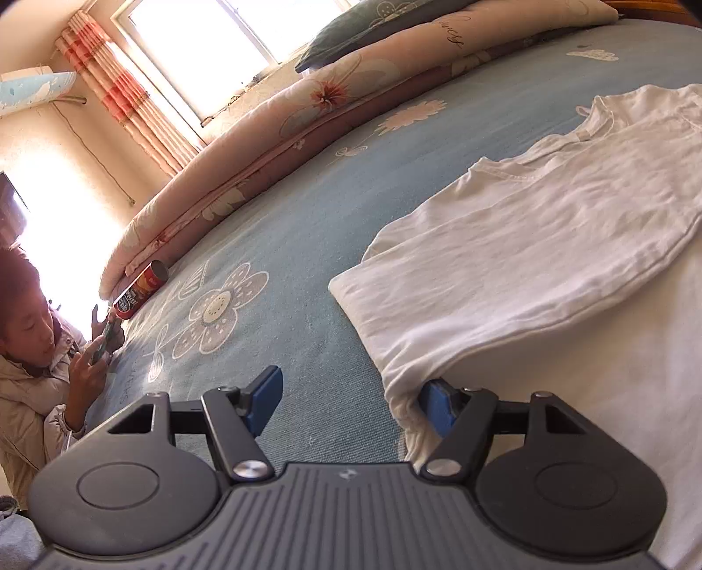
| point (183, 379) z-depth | 32.8 cm |
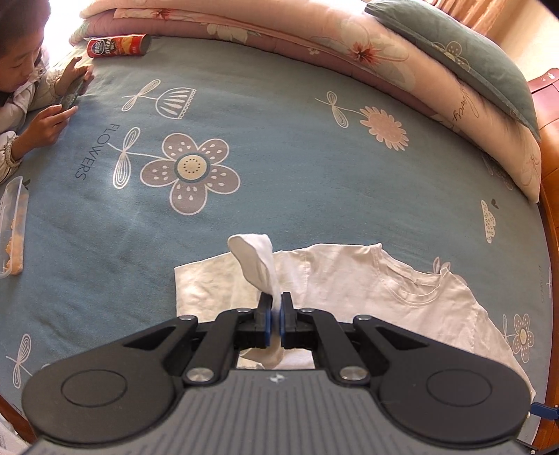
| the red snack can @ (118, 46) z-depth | 48.3 cm |
